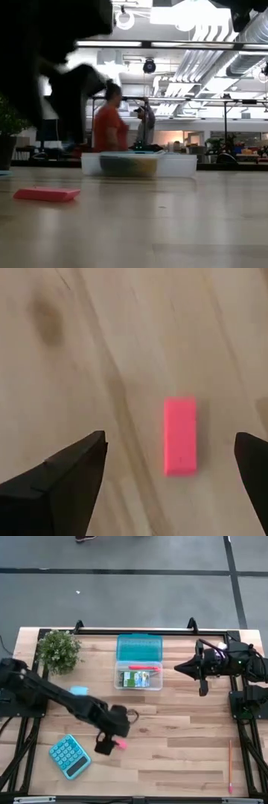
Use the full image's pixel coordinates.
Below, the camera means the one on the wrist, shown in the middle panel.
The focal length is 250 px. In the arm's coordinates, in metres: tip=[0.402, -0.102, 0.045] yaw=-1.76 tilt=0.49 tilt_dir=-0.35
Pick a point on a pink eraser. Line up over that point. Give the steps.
Pink eraser: at (180, 436)
Going straight down, the gripper lands at: (162, 441)
Error right in the image ≈ 0.012 m
Error up in the image ≈ 0.003 m
Image right, in the arm's axes = (cos(yaw), sin(yaw)) = (cos(-1.76), sin(-1.76)) = (-0.188, -0.982)
Image up, in the arm's axes = (-sin(yaw), cos(yaw)) = (0.982, -0.188)
Move = error right × image right + error up × image up = 0.012 × (-0.188, -0.982) + 0.003 × (0.982, -0.188) = (0.001, -0.012) m
New position = tip + move = (0.402, -0.102) + (0.001, -0.012) = (0.403, -0.114) m
Distance to move = √(0.001² + (-0.012)²) = 0.012 m
Lined up before moving (within 0.02 m)? 0.012 < 0.02, so yes
